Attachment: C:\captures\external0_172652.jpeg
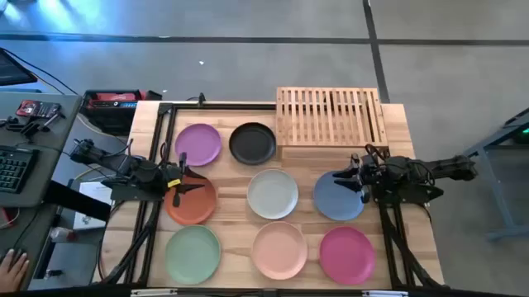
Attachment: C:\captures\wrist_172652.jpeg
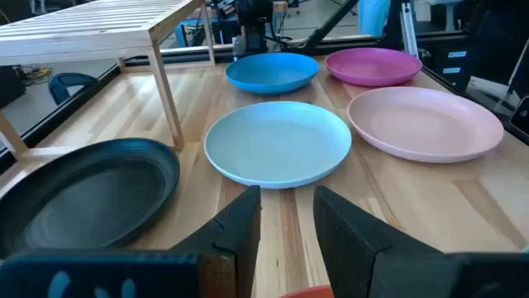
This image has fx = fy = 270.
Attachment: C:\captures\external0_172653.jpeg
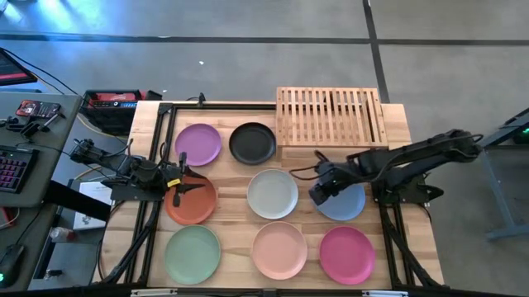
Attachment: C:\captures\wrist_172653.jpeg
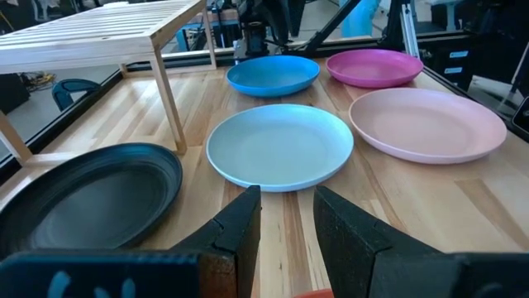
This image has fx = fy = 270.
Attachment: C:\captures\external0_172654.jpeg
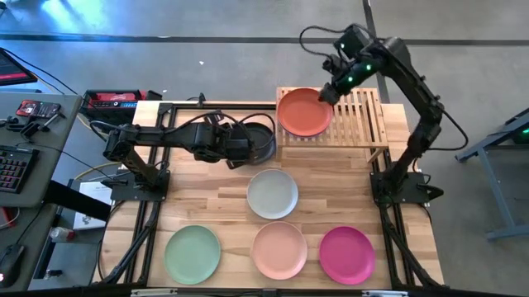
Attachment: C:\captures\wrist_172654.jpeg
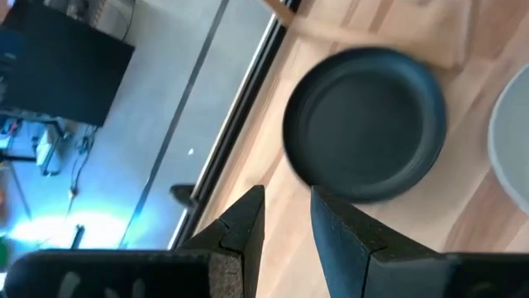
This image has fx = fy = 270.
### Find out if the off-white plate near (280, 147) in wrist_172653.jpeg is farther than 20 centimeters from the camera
Yes.

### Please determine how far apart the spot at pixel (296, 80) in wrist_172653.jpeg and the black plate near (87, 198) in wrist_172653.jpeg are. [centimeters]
44.0 centimeters.

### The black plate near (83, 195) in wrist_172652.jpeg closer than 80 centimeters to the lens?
Yes.

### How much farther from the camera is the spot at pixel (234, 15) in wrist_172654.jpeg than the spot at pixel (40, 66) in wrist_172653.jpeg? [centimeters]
140.9 centimeters.

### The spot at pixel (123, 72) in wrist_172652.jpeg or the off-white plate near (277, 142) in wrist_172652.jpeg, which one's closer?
The off-white plate near (277, 142) in wrist_172652.jpeg.

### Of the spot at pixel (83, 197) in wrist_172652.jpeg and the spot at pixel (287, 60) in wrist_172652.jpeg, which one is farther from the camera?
The spot at pixel (287, 60) in wrist_172652.jpeg.

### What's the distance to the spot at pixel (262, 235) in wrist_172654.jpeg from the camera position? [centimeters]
9.2 centimeters.

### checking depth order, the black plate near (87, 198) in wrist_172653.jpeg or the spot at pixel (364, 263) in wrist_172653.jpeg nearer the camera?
The spot at pixel (364, 263) in wrist_172653.jpeg.

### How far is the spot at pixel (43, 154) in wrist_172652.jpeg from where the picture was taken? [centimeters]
40.1 centimeters.

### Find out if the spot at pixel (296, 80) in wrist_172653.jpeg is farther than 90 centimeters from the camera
No.

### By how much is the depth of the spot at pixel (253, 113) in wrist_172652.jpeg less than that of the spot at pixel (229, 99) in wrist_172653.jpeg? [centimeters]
11.2 centimeters.

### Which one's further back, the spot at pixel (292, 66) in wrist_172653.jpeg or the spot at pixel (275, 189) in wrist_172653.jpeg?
The spot at pixel (292, 66) in wrist_172653.jpeg.

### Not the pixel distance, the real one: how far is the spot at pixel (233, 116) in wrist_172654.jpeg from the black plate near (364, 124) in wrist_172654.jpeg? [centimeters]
21.6 centimeters.

